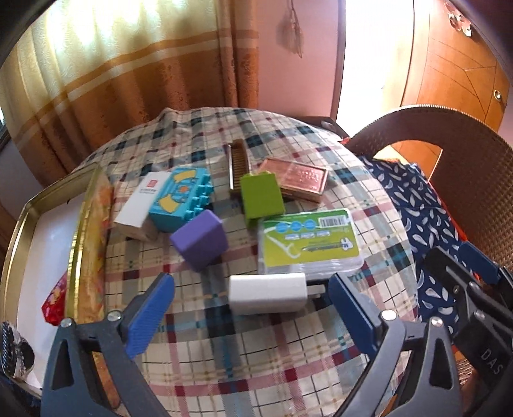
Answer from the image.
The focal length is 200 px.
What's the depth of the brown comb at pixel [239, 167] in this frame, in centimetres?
22 cm
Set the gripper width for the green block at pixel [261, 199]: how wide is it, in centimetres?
3 cm
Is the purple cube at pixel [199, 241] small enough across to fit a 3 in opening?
Yes
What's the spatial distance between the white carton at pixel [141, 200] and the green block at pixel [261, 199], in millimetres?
121 mm
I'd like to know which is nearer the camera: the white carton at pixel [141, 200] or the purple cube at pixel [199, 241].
The purple cube
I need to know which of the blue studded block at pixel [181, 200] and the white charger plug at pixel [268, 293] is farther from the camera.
The blue studded block
